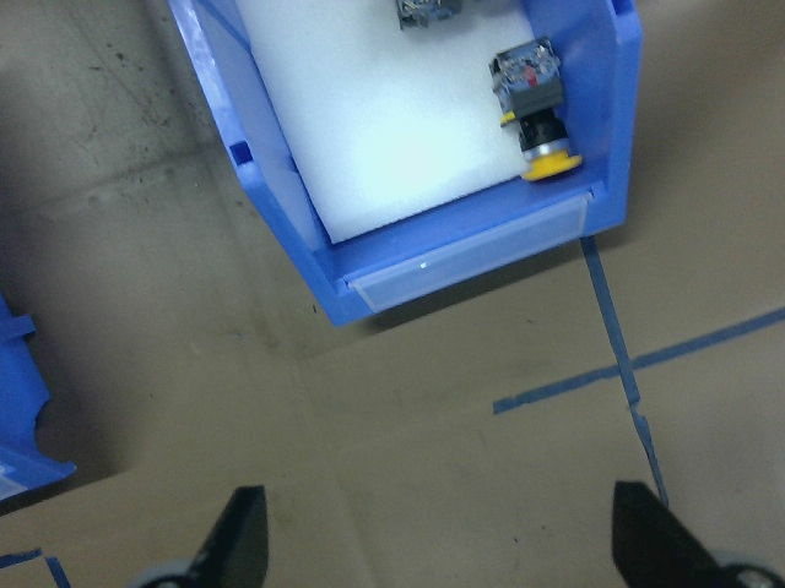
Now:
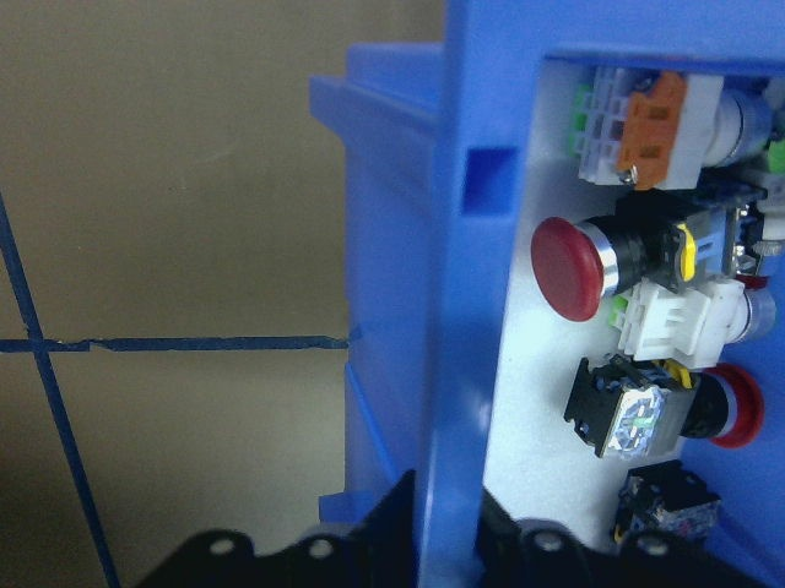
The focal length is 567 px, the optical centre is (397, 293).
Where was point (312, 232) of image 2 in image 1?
out of view
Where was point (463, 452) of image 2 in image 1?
moved
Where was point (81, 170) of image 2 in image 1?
out of view
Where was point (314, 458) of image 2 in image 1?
out of view
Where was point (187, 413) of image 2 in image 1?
out of view
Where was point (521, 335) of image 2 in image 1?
out of view
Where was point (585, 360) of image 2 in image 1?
out of view
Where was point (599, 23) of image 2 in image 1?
out of view
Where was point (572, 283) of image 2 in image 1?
out of view
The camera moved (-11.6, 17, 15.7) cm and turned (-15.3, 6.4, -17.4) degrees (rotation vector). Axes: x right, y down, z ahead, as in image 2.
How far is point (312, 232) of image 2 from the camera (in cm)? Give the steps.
In image 1: out of view, so can't triangulate
Depth by eye: about 35.2 cm
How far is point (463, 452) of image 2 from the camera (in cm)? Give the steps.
In image 1: it moved, so can't triangulate
Depth by eye: about 10.4 cm
